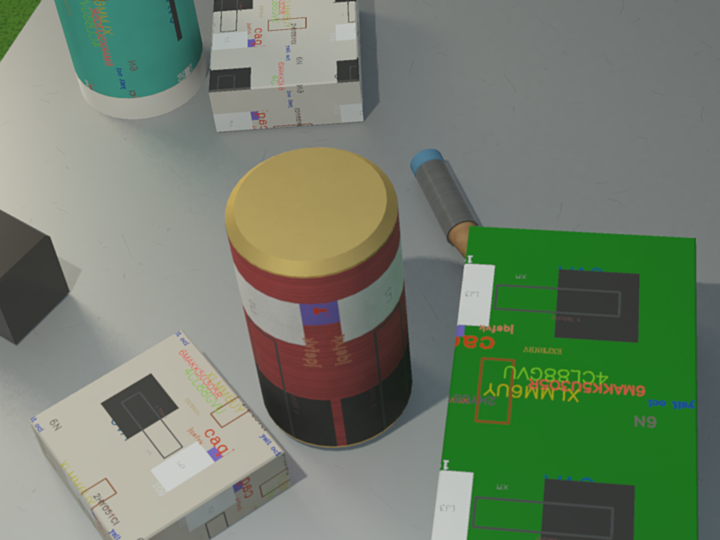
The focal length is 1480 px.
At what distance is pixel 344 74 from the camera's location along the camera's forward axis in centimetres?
73.9

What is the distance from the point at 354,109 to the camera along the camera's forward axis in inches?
29.59

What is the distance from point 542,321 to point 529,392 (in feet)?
0.116

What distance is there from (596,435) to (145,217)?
10.65 inches

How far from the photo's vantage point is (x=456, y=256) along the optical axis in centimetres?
69.6

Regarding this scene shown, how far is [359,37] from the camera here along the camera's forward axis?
2.606ft

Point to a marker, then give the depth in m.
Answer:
(443, 197), 0.699 m

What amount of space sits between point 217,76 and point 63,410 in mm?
206

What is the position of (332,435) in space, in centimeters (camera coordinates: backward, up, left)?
(-62.1, -6.9, 1.1)

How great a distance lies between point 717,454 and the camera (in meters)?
0.617

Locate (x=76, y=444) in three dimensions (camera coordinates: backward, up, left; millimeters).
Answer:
(-611, -72, 117)

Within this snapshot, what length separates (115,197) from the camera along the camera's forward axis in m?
0.737

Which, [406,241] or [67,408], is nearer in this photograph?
[67,408]

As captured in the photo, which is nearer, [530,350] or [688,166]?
[530,350]

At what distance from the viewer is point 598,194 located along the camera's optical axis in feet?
2.345

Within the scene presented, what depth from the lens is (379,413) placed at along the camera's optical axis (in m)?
0.620

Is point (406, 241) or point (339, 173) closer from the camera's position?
point (339, 173)

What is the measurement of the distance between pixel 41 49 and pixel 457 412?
1.198ft
